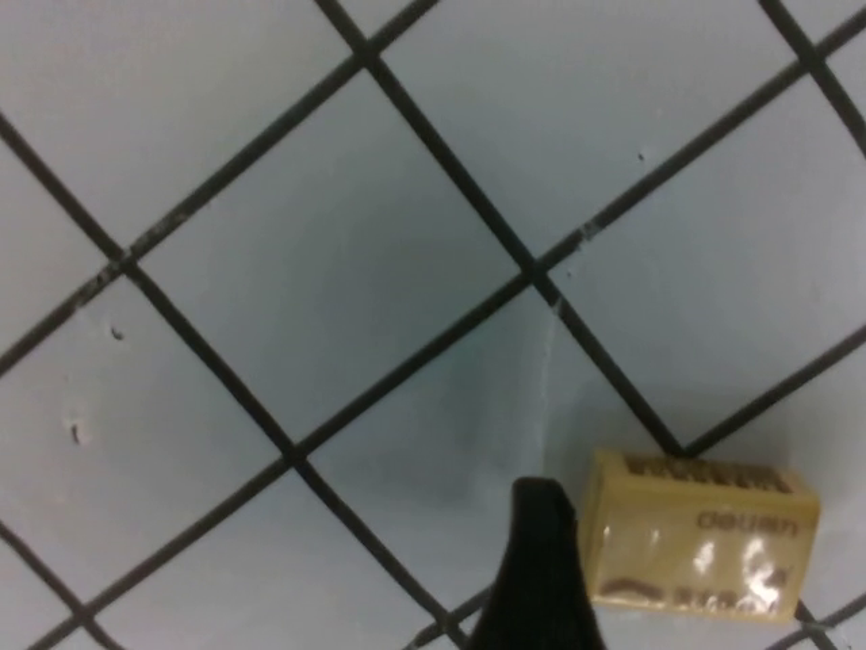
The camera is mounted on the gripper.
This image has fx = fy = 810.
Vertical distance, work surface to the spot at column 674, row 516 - 0.023 m
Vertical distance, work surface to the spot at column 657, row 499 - 0.023 m
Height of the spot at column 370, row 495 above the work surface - 0.000 m
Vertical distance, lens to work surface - 0.143 m
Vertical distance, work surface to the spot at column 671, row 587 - 0.025 m
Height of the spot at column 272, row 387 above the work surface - 0.000 m
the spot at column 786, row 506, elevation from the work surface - 0.022 m
